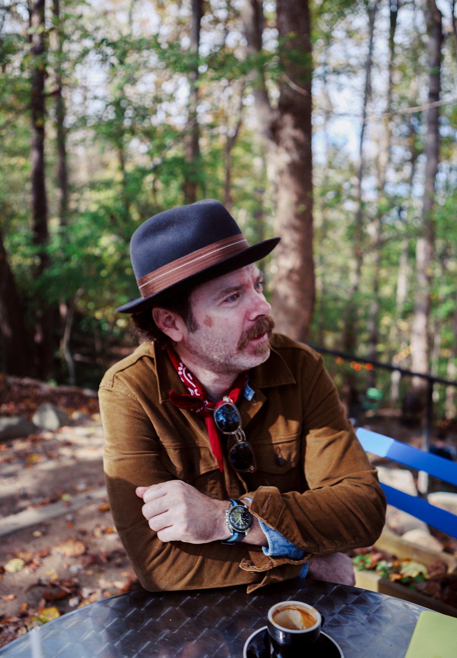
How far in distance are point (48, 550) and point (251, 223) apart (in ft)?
54.9

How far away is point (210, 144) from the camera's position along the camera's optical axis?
11.2 meters

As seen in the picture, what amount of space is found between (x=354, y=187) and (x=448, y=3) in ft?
21.3

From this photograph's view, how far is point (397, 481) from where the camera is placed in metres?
5.07

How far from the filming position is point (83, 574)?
10.8ft

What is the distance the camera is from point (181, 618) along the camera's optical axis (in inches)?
56.6

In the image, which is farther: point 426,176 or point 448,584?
point 426,176

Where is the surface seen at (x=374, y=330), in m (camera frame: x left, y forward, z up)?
(-4.88, 16.69, -0.05)

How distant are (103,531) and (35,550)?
20.7 inches

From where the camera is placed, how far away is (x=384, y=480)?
5.00m

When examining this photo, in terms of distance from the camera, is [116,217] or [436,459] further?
[116,217]

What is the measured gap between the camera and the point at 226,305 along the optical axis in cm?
201

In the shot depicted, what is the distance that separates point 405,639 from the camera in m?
1.33

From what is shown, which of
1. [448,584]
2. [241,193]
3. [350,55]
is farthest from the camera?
[241,193]

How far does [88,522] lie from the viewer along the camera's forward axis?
4012mm

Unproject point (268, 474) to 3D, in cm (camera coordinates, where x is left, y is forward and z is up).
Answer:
(-16, 204, -59)

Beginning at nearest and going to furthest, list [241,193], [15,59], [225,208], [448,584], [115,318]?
[225,208] < [448,584] < [15,59] < [115,318] < [241,193]

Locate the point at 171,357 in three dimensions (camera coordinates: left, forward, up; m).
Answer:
(0.25, 2.17, -0.12)

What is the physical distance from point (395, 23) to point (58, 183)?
841cm

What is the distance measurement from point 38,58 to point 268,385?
598 cm

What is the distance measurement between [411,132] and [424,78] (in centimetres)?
252

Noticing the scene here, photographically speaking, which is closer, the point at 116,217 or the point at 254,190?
the point at 116,217

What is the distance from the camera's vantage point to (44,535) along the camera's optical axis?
12.2 feet
